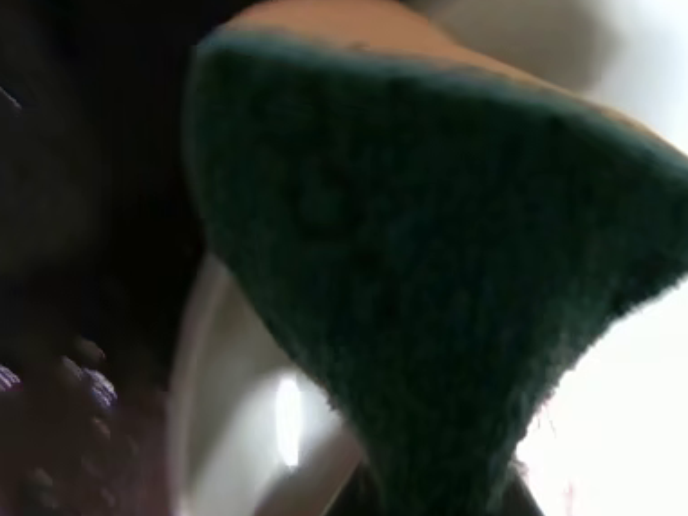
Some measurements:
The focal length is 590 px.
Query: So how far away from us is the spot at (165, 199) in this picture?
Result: ~9.8 cm.
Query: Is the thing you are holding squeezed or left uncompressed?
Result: Squeezed
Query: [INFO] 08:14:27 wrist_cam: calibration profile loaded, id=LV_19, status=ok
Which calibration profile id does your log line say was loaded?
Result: The log line says profile LV_19 was loaded.
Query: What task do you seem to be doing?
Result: I seem to be wiping a white dish with a sponge.
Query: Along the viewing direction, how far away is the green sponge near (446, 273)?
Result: ~6.2 cm.
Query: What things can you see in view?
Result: I can see a dark green and orange sponge, a shiny white dish, and a dark surface with some purplish glints.
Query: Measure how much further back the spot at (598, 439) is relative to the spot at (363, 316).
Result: ~4.5 cm.
